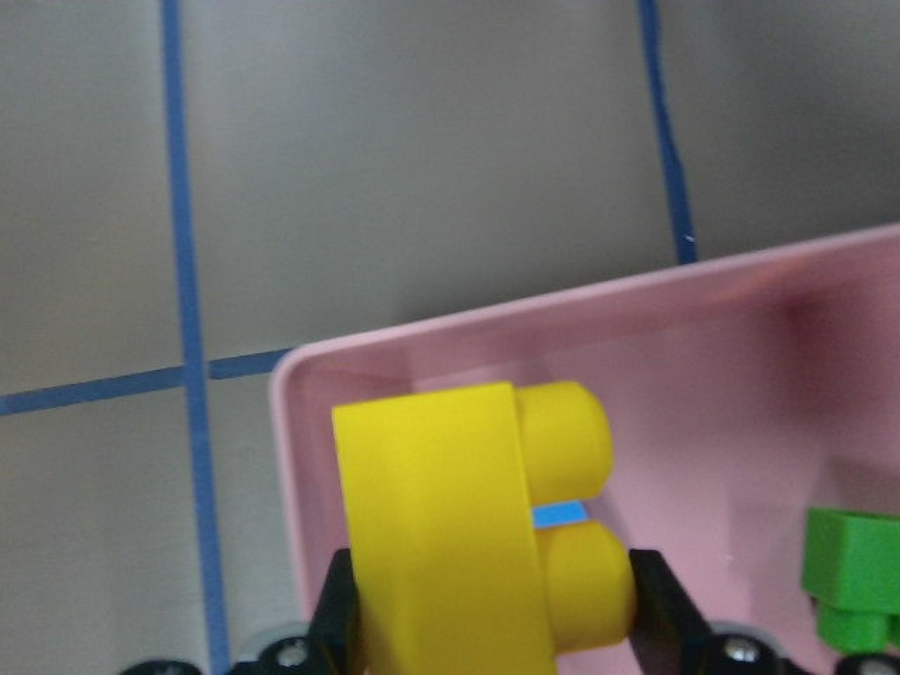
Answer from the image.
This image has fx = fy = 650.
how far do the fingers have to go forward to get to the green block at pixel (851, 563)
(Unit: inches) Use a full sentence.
Projected onto the approach axis, the distance from the fingertips to the green block at pixel (851, 563) comes to 3.8 in.
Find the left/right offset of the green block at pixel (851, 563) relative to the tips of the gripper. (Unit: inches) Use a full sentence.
Lining my fingers up with the green block at pixel (851, 563) takes a sideways move of 5.8 in right.
